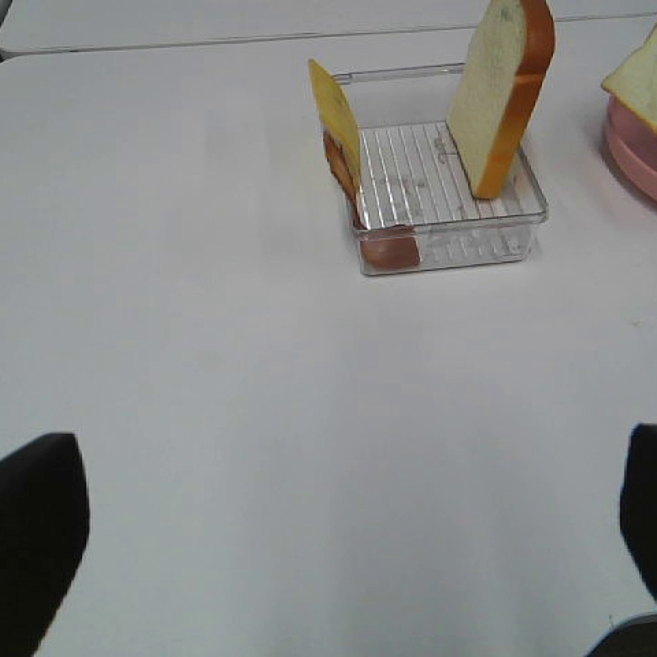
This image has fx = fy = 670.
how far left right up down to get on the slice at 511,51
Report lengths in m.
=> 0.113 m right, 0.066 m up.
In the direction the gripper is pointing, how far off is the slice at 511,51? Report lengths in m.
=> 0.392 m.
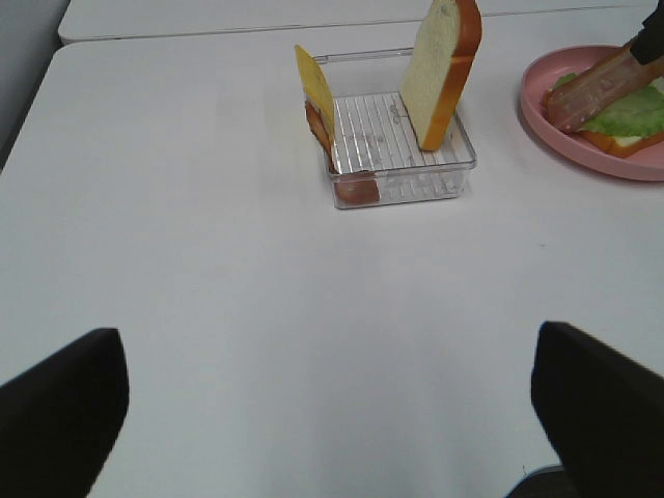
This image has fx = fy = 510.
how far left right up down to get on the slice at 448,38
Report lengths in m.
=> 0.113 m right, 0.066 m up.
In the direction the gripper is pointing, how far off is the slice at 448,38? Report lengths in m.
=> 0.391 m.
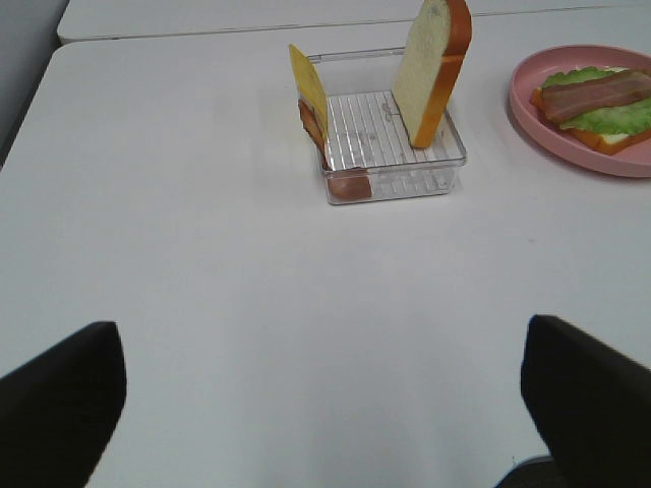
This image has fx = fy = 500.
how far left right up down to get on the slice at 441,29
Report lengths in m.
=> 0.114 m right, 0.072 m up.
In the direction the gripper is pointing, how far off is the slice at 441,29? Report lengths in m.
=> 0.390 m.
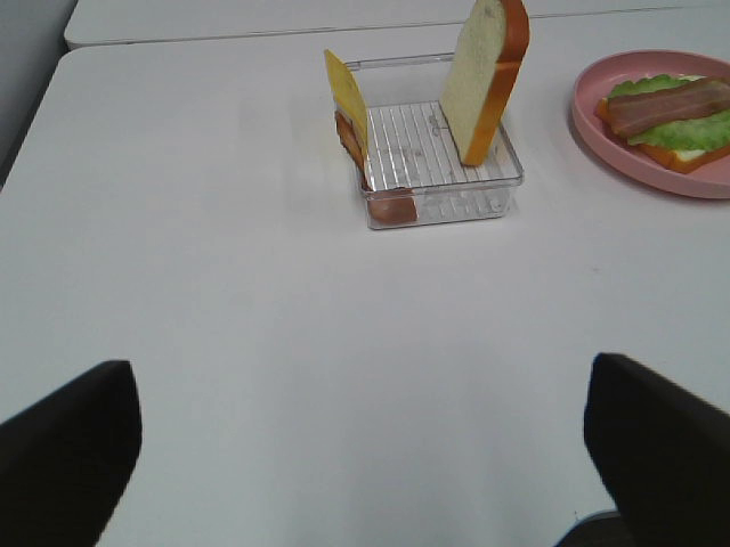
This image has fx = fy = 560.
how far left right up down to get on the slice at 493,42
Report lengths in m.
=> 0.113 m right, 0.066 m up.
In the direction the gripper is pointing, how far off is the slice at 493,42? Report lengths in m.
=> 0.392 m.
